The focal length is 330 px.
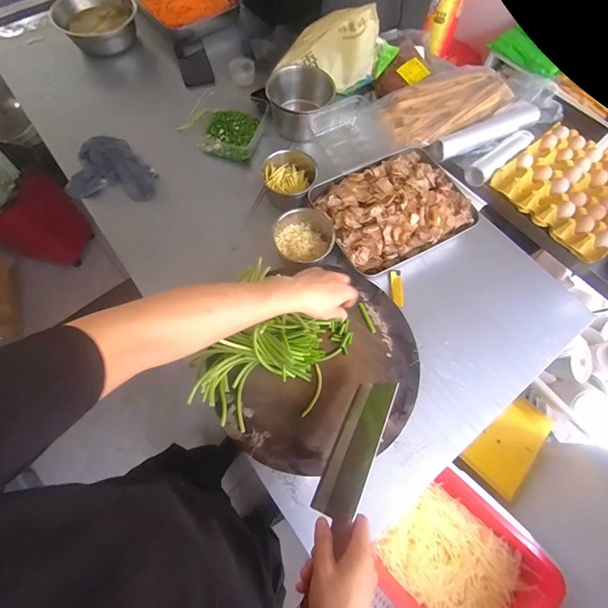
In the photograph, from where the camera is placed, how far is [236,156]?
802 millimetres

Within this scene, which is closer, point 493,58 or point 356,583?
point 356,583

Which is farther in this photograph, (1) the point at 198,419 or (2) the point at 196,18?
(1) the point at 198,419

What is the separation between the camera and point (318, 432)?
0.52m

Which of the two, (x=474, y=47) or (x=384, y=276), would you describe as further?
(x=474, y=47)

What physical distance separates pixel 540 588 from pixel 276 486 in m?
0.56

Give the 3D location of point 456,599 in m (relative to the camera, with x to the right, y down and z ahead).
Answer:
(0.306, 0.592, 0.665)

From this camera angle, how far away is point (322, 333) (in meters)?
0.56

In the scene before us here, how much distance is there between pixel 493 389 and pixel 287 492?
15.97 inches

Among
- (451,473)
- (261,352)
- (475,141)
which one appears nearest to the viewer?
(261,352)

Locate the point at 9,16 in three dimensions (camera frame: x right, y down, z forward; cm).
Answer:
(-107.9, -105.4, 121.6)

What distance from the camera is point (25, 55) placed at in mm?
854

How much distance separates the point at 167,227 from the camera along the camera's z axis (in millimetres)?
811

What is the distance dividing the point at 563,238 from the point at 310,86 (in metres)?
0.69

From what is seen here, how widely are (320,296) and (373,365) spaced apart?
191 millimetres

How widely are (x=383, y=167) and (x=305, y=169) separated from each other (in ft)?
0.56

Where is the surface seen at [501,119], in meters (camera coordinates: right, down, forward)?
(0.517, -0.482, 0.866)

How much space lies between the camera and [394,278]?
0.67 metres

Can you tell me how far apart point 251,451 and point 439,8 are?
1900mm

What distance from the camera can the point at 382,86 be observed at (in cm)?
90.0

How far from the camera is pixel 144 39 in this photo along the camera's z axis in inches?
36.45

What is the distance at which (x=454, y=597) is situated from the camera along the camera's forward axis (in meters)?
0.67

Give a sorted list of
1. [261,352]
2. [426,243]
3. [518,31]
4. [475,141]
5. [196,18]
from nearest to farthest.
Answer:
1. [261,352]
2. [426,243]
3. [475,141]
4. [196,18]
5. [518,31]
